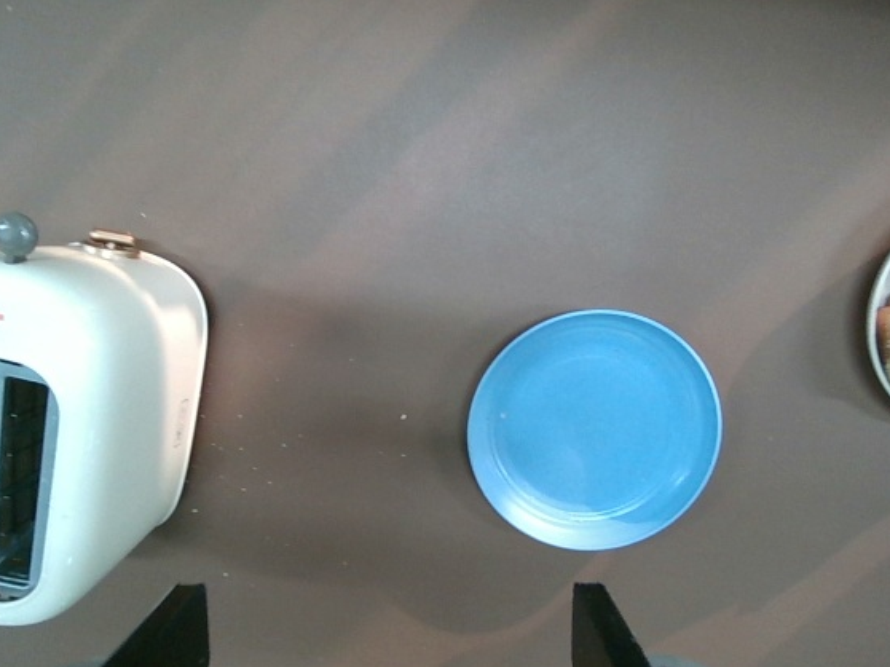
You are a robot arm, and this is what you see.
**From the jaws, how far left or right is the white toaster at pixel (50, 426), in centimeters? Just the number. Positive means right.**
-20.4

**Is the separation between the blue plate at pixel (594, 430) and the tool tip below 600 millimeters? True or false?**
true

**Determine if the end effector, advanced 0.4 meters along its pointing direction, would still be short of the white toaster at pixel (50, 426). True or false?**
false

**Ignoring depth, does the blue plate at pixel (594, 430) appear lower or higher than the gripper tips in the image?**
higher

